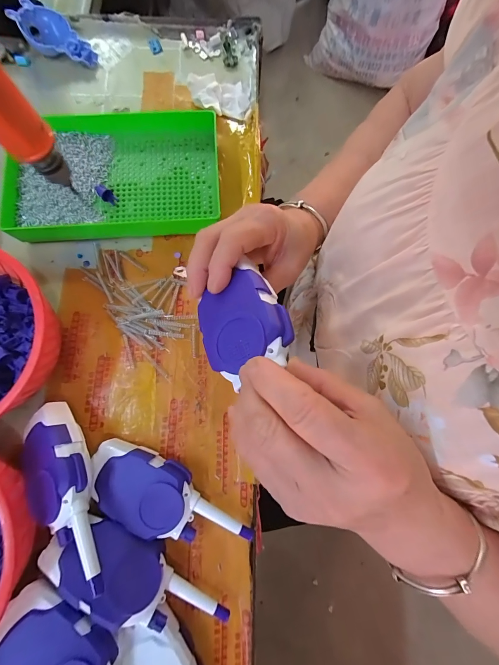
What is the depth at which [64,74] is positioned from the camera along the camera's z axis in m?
0.416

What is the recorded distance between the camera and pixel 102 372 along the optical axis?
1.091ft

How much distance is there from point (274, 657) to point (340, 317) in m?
1.194

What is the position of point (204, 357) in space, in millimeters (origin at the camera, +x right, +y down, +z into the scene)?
(-51, 28, 339)

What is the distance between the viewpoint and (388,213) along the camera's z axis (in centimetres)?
20.4

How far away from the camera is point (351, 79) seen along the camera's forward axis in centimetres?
127.9

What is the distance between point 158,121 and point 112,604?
49.3 cm

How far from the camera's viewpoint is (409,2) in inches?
37.90

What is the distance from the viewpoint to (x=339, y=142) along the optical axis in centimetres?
123.8

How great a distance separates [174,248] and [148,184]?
87mm

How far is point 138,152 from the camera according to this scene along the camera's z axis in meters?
0.377

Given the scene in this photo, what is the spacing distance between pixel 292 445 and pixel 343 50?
5.236 ft

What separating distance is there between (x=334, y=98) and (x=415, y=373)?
149.9 centimetres

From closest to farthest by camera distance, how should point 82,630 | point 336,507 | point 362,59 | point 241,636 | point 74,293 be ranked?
point 336,507 < point 82,630 < point 241,636 < point 74,293 < point 362,59

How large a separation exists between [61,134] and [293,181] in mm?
1004

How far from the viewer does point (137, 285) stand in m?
0.349

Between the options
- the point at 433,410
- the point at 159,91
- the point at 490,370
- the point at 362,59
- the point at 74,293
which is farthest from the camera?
the point at 362,59

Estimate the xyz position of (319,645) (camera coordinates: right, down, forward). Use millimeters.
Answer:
(225, 1006, 960)

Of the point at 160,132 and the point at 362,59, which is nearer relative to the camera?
the point at 160,132

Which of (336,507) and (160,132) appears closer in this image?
(336,507)

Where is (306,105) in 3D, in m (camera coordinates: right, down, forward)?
(0.235, -0.939, 1.235)

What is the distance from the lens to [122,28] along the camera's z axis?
1.393 feet

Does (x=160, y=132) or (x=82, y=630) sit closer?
(x=82, y=630)
